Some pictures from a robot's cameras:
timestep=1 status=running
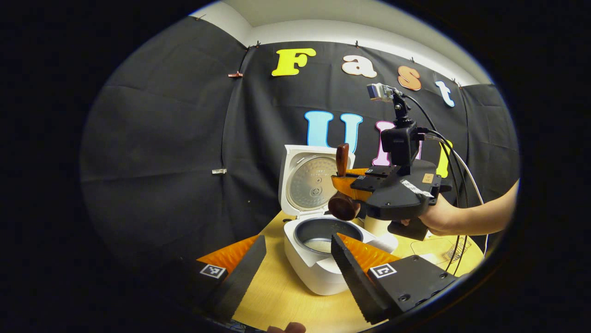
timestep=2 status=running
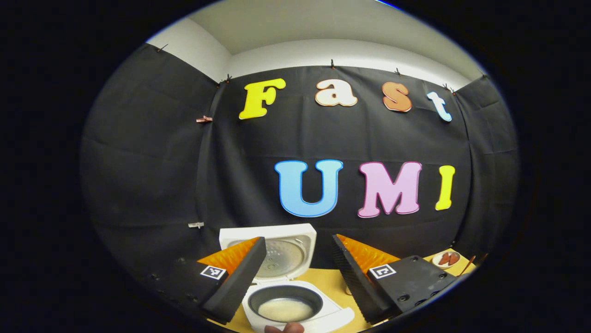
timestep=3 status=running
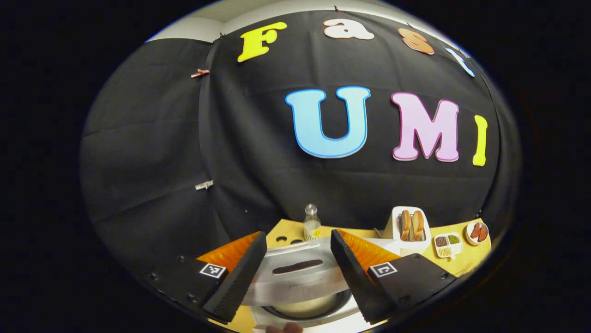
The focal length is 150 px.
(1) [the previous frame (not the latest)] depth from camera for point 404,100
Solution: 61.9 cm
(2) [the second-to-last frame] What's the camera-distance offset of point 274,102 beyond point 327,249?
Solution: 15.8 cm
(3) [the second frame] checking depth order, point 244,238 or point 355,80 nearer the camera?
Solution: point 244,238
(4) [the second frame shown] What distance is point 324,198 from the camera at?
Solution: 67.1 cm
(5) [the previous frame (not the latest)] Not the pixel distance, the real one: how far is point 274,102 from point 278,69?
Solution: 37.0 cm
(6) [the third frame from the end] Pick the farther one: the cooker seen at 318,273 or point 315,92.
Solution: point 315,92
